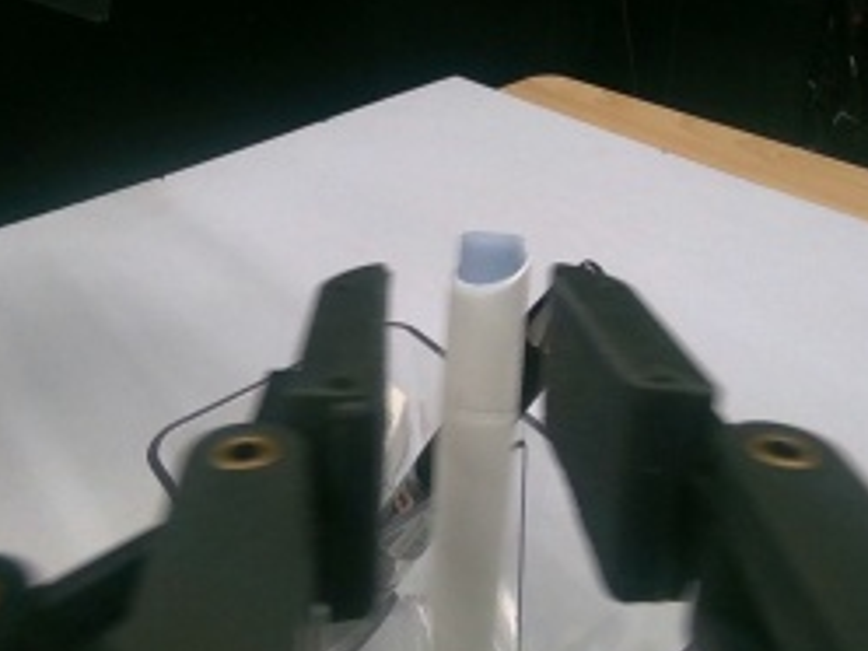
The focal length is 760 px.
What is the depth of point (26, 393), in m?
0.316
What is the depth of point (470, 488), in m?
0.111
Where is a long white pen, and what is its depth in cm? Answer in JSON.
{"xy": [477, 407], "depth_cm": 10.9}
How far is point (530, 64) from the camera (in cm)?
133.8
